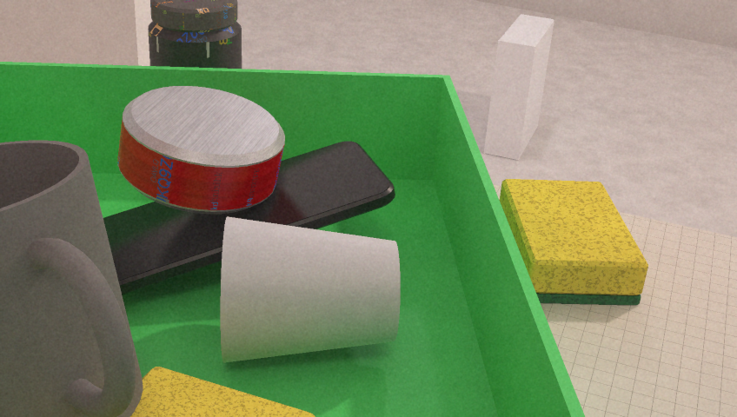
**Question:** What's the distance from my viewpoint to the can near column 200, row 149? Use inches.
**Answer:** around 18.1in

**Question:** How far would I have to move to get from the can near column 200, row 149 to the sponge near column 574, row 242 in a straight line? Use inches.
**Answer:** around 8.1in

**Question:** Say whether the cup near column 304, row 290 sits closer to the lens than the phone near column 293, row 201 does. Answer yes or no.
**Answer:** yes

